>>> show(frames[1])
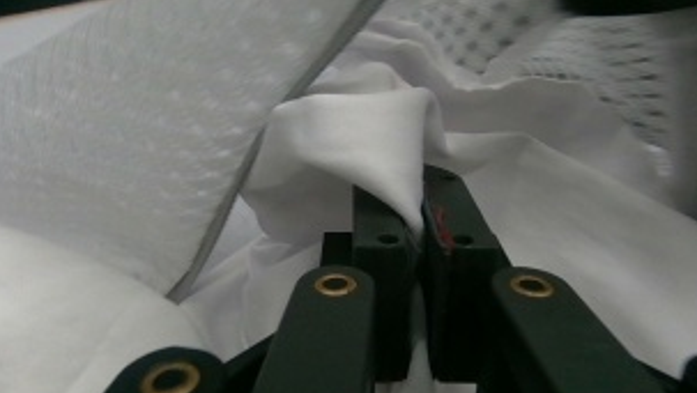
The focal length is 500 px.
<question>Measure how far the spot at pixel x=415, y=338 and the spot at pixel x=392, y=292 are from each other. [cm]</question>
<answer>Around 1.0 cm</answer>
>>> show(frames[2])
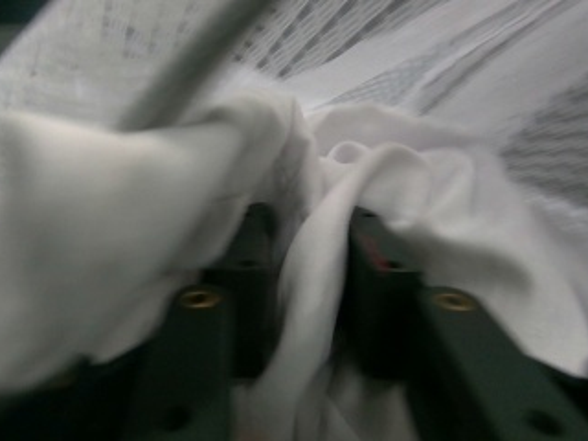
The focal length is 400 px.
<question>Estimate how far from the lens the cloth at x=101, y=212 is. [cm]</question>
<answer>Around 6.3 cm</answer>
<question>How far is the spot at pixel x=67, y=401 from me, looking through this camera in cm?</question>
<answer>Around 5.3 cm</answer>
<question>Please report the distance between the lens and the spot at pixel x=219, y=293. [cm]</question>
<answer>Around 6.9 cm</answer>
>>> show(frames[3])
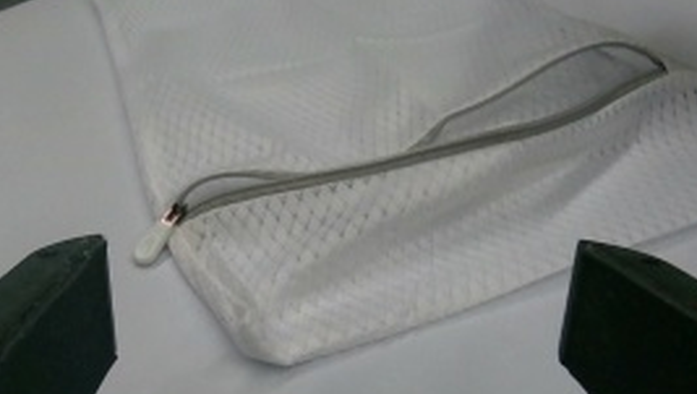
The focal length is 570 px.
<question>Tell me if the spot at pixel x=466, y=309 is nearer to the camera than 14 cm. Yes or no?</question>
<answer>No</answer>
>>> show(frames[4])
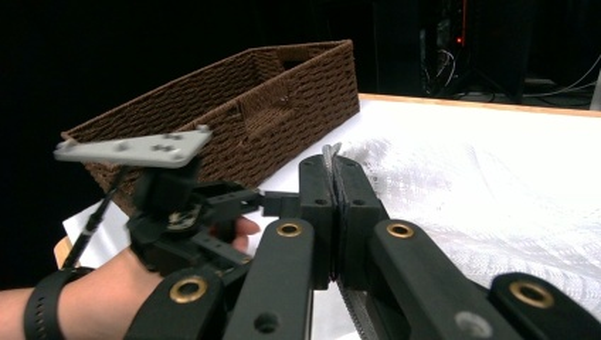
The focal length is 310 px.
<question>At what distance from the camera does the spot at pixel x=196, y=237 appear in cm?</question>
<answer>Around 21.2 cm</answer>
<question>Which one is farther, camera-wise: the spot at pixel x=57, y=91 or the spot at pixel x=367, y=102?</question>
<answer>The spot at pixel x=57, y=91</answer>
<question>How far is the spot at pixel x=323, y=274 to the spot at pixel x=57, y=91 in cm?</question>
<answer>Around 112.2 cm</answer>
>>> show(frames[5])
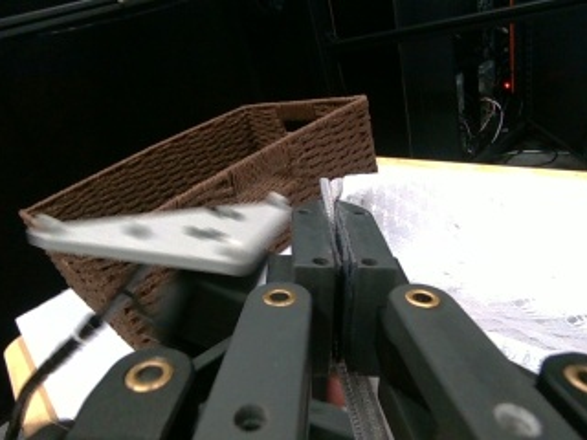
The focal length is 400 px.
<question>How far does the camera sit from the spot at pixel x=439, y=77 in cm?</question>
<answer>Around 160.5 cm</answer>
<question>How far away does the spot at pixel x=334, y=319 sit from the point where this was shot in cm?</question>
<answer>Around 8.9 cm</answer>
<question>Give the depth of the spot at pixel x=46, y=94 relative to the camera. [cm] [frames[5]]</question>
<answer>Around 98.9 cm</answer>
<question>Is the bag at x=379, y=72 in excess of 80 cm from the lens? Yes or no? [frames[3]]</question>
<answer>No</answer>
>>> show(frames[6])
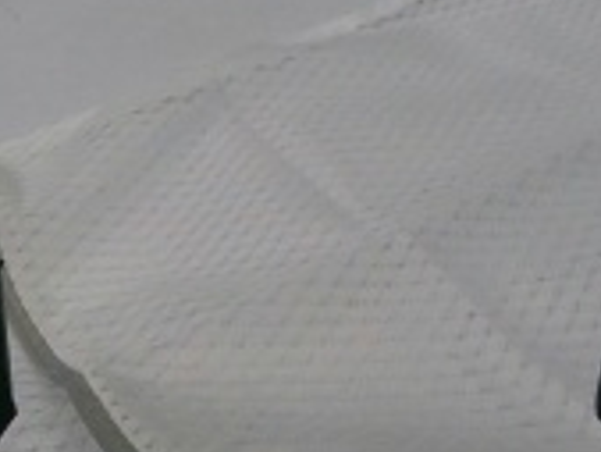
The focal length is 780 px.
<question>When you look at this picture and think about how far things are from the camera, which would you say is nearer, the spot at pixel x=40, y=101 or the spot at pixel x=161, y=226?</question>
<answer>The spot at pixel x=161, y=226</answer>
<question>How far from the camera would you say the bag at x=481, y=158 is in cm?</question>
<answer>Around 27.3 cm</answer>
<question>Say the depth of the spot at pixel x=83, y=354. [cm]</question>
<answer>Around 21.2 cm</answer>
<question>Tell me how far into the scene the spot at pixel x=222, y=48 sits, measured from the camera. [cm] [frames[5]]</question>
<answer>Around 124.5 cm</answer>
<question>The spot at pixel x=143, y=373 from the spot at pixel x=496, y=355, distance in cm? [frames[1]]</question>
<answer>Around 4.7 cm</answer>
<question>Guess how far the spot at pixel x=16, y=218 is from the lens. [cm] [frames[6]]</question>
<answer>Around 25.6 cm</answer>
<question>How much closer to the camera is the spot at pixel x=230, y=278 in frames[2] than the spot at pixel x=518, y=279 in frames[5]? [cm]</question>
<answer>25.5 cm</answer>
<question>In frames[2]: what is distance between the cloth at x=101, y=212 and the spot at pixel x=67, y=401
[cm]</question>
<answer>Around 2.8 cm</answer>
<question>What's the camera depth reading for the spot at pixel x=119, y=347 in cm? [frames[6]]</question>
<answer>Around 21.4 cm</answer>
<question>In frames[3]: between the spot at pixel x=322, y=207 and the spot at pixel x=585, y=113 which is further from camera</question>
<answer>The spot at pixel x=585, y=113</answer>
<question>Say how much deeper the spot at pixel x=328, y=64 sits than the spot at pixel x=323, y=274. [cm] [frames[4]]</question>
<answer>Around 36.2 cm</answer>
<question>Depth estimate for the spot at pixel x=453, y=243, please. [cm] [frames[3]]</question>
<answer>Around 22.6 cm</answer>
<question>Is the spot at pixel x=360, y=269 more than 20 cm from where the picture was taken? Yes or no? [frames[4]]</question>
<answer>No</answer>
